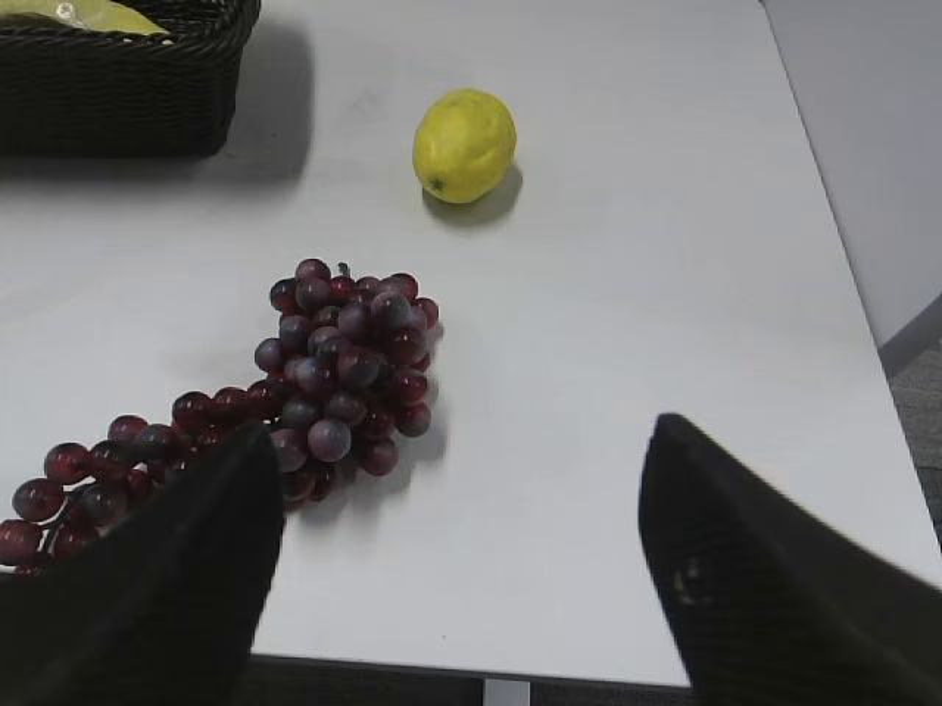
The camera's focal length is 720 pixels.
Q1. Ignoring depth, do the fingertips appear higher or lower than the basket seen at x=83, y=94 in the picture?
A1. Lower

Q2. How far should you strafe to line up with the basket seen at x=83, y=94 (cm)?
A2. Left: 20.8 centimetres

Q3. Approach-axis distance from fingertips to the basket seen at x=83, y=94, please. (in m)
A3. About 0.329 metres

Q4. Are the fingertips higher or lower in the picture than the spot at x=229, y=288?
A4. Lower

